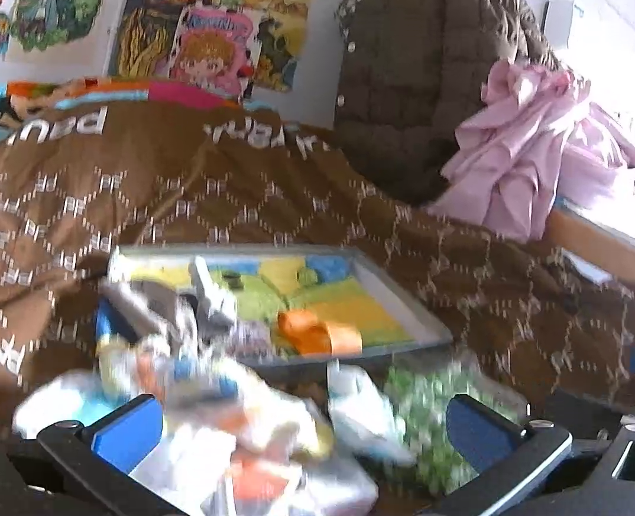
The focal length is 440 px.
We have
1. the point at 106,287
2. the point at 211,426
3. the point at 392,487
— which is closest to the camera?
the point at 211,426

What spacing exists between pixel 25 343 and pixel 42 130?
497 mm

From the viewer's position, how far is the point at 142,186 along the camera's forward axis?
0.64m

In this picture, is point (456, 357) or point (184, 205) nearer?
point (456, 357)

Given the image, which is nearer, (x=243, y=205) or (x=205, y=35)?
(x=243, y=205)

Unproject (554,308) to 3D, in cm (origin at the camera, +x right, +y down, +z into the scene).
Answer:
(30.1, 5.9, 50.1)

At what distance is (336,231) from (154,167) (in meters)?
0.31

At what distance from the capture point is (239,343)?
0.42 meters

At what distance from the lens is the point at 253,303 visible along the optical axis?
0.53 metres

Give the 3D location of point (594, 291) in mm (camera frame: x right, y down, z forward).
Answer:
(349, 35, 476)

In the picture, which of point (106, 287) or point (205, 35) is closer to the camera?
point (106, 287)

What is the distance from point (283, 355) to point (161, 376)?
0.20 m

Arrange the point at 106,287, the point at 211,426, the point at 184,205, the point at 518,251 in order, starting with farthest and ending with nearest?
the point at 184,205
the point at 518,251
the point at 106,287
the point at 211,426

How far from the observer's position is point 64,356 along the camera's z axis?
0.34 meters

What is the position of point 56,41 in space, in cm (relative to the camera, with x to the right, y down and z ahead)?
(-68.5, -59.5, 92.6)

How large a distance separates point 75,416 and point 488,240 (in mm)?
563

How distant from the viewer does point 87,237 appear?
0.54 meters

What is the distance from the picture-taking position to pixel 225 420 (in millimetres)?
242

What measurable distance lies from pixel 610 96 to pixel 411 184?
1.50 m

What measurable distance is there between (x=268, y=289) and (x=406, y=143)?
20.00 inches

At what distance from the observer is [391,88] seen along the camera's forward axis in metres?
0.94

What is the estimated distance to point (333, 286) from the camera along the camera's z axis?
0.61m

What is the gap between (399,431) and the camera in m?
0.31
